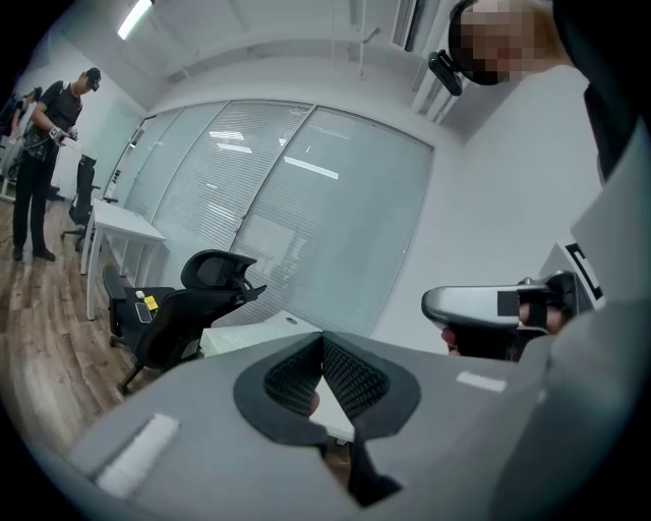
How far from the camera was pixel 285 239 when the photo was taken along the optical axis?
93.5cm

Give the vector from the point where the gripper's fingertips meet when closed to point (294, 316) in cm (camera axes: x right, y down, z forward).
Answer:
(-18.1, 29.0, 75.7)

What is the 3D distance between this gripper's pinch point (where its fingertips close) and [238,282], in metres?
0.52

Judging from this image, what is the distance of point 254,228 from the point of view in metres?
0.95

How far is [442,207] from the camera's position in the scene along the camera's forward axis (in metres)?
0.90

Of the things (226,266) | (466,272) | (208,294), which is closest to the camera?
(208,294)

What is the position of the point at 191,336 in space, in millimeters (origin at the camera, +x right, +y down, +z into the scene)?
(-561, 330, 493)

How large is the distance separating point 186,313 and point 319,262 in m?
0.70

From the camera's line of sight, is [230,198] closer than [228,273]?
No

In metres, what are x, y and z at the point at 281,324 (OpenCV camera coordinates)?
(-0.203, 0.312, 0.690)

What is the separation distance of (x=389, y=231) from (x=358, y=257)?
261 mm

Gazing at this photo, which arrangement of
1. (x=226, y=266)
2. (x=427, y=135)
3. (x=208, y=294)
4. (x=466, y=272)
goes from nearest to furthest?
(x=208, y=294) → (x=226, y=266) → (x=466, y=272) → (x=427, y=135)

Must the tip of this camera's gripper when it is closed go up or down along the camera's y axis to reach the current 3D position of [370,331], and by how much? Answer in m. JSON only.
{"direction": "down", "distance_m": 0.390}

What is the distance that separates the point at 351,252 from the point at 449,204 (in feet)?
2.70

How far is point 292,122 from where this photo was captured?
1.02 metres

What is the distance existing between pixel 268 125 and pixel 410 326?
1.88m

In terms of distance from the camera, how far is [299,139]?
3.284ft

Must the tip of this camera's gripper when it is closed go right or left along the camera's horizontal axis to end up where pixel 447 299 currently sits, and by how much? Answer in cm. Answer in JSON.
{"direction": "right", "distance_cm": 9.4}

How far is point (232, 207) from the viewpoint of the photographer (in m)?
0.96

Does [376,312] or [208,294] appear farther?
[376,312]

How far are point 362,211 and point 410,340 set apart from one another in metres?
0.88

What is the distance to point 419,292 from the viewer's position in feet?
2.81

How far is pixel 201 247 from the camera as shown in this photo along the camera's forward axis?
0.95m

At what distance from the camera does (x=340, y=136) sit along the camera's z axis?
0.99 metres

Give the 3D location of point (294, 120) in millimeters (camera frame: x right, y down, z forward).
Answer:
(-247, -1172, 1027)

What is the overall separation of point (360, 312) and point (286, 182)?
974mm

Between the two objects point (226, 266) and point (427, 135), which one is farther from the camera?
point (427, 135)
